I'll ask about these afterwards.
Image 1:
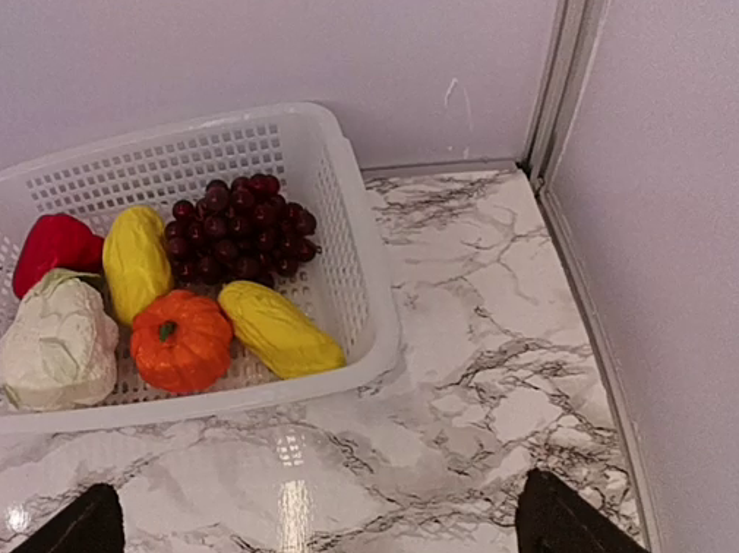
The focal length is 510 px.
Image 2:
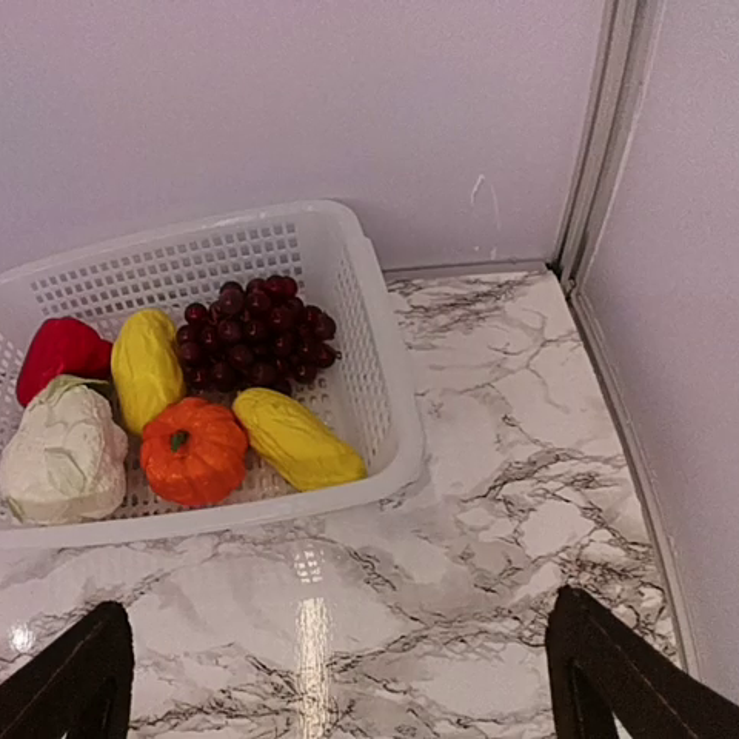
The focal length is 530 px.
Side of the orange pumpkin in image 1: left.
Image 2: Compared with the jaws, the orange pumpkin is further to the left in the image.
